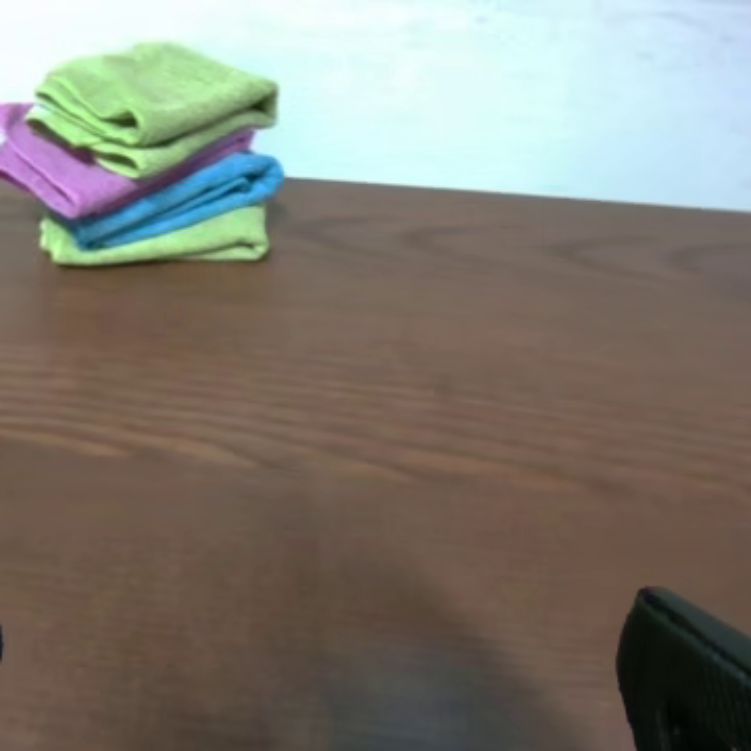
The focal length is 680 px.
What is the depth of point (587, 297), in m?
0.466
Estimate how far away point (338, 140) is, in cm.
61.7
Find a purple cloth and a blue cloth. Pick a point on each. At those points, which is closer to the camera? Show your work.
Purple cloth: at (53, 170), depth ≈ 42.1 cm
Blue cloth: at (238, 180), depth ≈ 47.5 cm
Compare the depths: 42.1 < 47.5
Closer: purple cloth
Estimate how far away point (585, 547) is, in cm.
29.8
